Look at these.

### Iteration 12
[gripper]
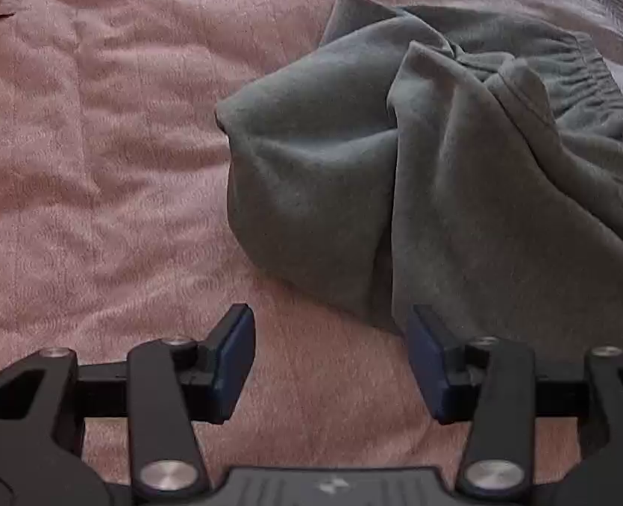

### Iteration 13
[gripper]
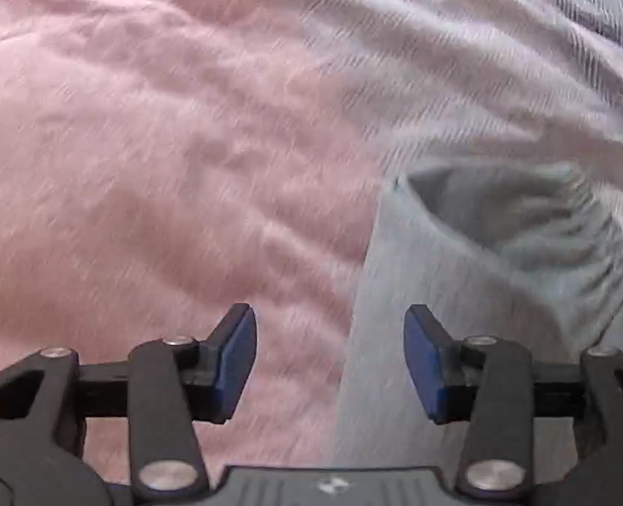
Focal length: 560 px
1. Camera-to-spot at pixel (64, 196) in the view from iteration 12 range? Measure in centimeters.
44.5 cm
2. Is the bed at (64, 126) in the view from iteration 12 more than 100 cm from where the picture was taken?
No
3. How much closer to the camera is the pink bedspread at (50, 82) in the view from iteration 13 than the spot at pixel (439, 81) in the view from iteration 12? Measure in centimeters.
12.0 cm
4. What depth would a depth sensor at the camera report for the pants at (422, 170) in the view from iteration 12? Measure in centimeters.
38.7 cm
